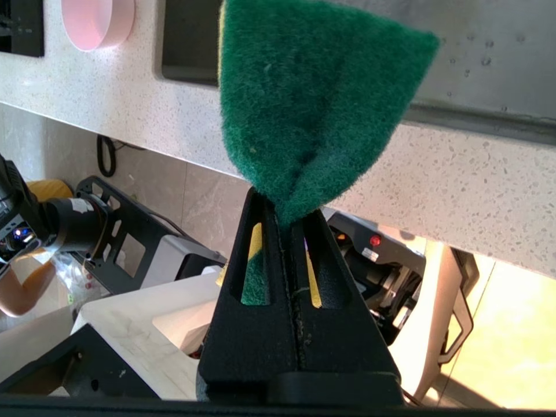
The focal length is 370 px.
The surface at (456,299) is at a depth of 98.9 cm.
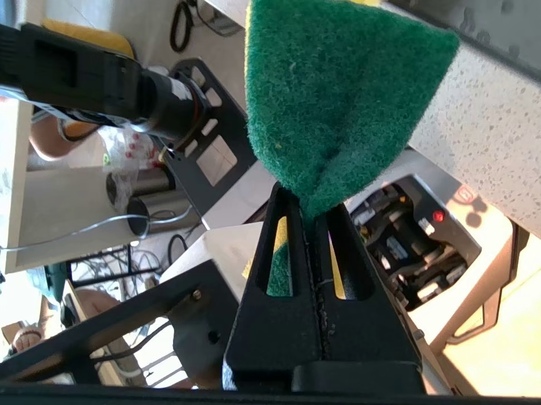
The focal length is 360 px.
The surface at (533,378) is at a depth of 108.0 cm.
